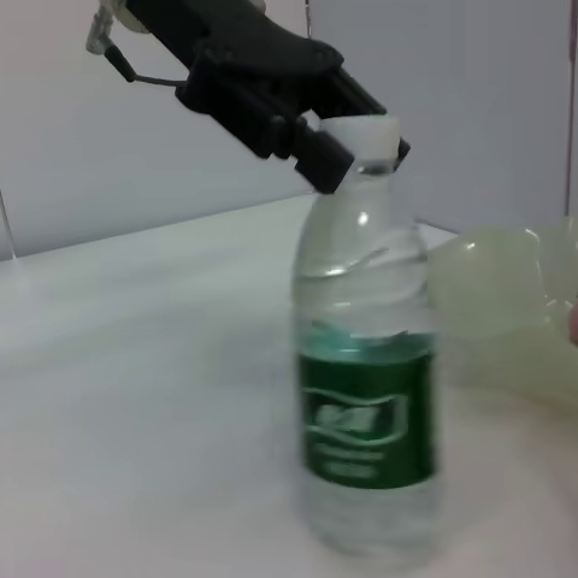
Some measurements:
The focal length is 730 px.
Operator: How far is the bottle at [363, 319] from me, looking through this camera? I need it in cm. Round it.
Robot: 30
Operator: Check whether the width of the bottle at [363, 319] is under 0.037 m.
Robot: No
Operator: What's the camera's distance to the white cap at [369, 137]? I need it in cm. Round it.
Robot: 30
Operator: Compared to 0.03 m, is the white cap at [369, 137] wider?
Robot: No
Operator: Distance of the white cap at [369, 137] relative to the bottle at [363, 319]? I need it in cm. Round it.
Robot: 7
